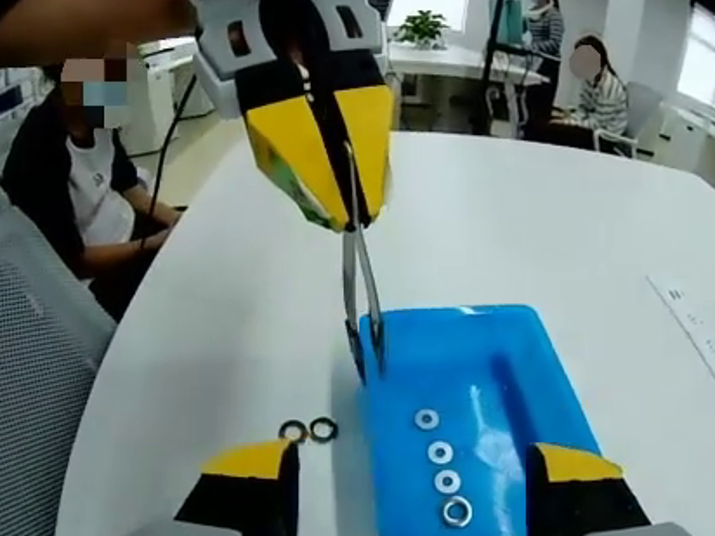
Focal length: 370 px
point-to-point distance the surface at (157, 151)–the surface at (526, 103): 299.5 cm.
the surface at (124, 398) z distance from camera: 23.8 cm.
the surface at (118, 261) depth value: 65.9 cm.
